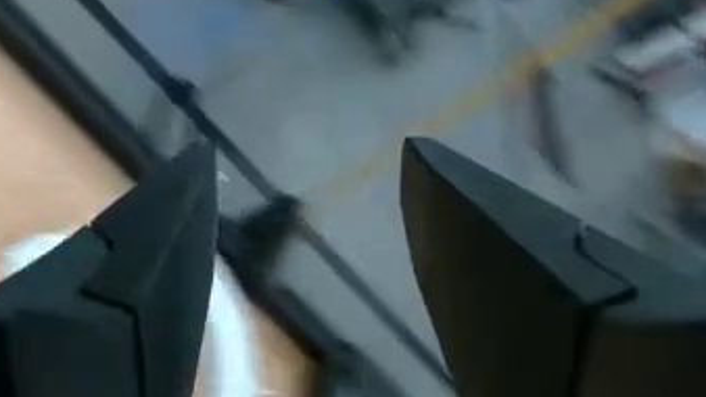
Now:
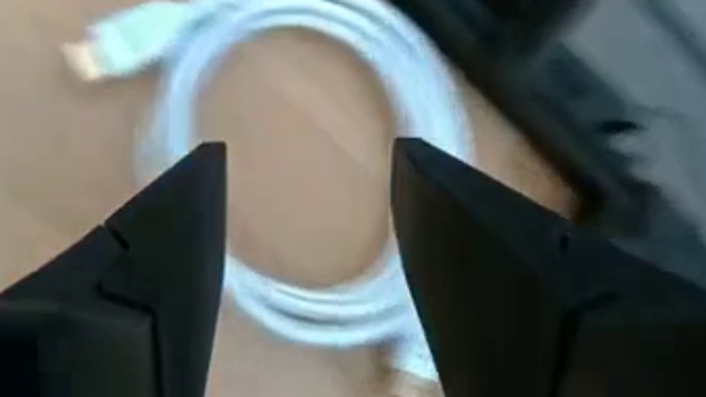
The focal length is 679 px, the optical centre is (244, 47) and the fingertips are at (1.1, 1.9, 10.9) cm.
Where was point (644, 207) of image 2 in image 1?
[351, 358]
